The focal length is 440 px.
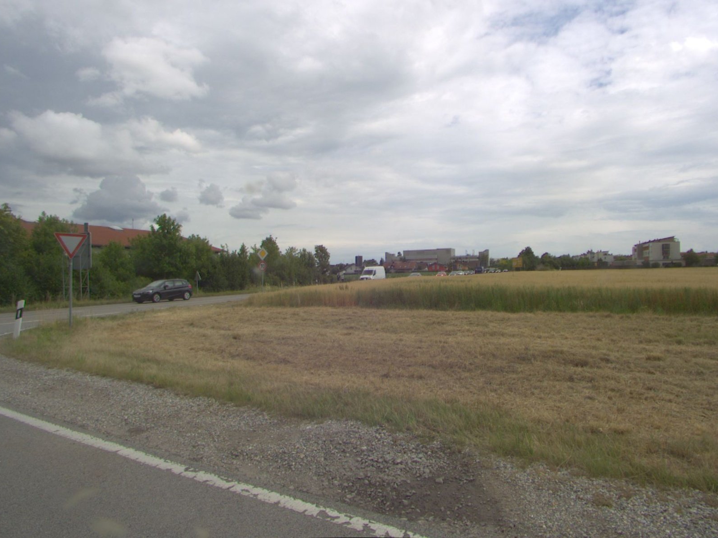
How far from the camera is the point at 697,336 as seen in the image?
10404mm

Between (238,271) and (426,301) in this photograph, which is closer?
(426,301)

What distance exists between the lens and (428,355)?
8747mm

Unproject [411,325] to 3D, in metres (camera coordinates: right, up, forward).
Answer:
(1.61, -1.66, 13.45)

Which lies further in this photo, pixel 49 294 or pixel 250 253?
pixel 250 253

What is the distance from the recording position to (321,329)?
12657mm

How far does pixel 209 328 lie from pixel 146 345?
3292 mm

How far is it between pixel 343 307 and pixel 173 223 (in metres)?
35.0

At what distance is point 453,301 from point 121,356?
13349mm

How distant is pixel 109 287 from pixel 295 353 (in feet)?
119

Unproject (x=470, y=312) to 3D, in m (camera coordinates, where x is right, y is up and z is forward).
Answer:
(4.18, -1.57, 16.55)

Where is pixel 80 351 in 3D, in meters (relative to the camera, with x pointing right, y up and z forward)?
(-5.92, -1.69, 9.36)

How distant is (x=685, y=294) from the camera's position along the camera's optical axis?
1585 cm

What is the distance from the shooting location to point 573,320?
44.0ft

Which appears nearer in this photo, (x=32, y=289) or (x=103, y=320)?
(x=103, y=320)

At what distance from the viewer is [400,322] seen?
46.8ft

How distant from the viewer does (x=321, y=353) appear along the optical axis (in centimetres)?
890

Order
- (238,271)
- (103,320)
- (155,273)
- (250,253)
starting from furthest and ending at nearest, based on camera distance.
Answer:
(250,253)
(238,271)
(155,273)
(103,320)

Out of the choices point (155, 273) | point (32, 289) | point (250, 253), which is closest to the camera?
point (32, 289)

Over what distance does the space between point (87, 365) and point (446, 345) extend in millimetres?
6835

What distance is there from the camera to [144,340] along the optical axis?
1084 cm

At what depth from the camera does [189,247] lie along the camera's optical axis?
4694 cm

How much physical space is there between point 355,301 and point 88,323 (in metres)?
10.5
